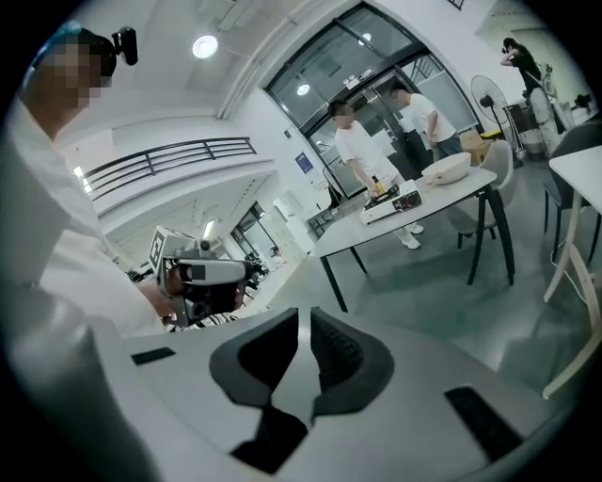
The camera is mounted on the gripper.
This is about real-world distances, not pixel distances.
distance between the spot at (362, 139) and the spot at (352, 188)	2.21 meters.
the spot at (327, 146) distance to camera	3.01 meters.
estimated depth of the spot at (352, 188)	3.25 meters.
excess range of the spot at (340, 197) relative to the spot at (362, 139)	2.00 meters.
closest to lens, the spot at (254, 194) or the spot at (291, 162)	The spot at (291, 162).
